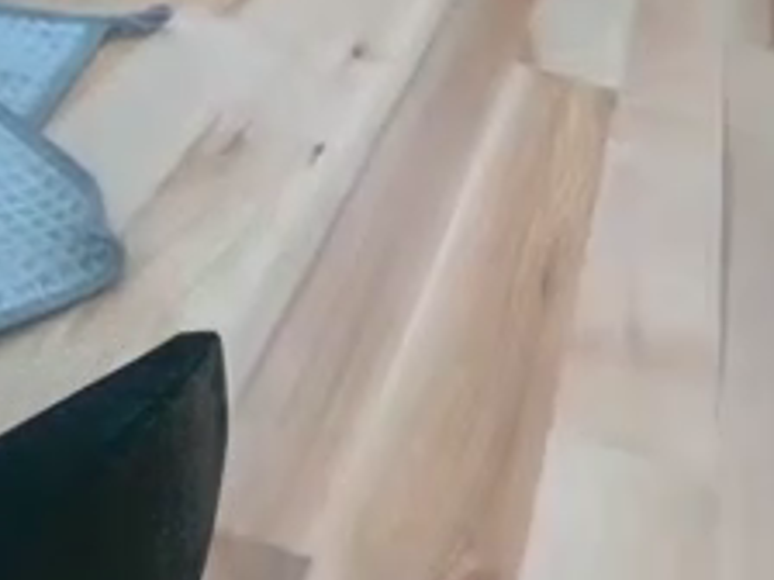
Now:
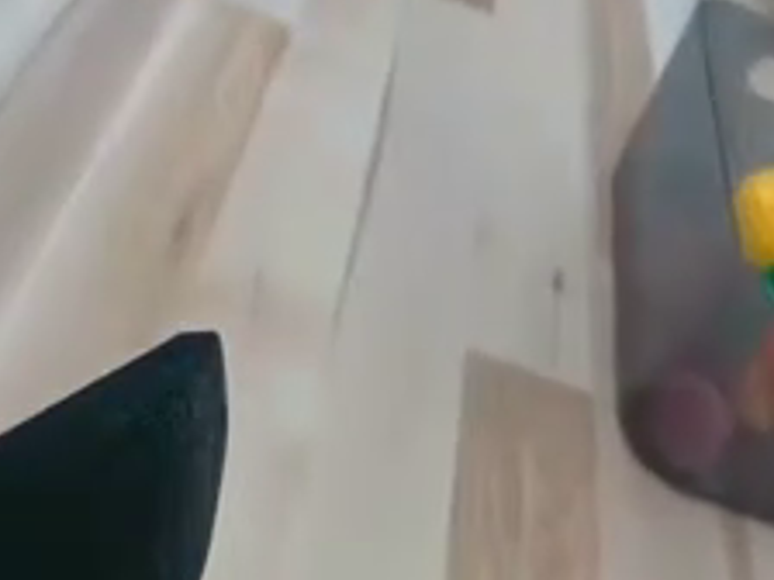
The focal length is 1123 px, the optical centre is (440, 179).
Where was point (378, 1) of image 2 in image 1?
[696, 61]
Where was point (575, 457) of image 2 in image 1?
out of view
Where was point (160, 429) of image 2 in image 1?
on the gripper
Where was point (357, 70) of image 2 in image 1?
[689, 125]
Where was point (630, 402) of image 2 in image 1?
out of view
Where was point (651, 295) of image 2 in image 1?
out of view
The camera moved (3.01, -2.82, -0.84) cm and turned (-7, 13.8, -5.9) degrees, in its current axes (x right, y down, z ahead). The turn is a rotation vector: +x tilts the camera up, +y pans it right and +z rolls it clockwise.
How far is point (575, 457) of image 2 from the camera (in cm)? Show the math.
Same point in image 1: out of view, so can't triangulate
Depth by eye ≈ 35.5 cm
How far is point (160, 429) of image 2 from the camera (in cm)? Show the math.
Same point in image 1: it moves with the camera, so can't triangulate
Depth by eye ≈ 8.7 cm
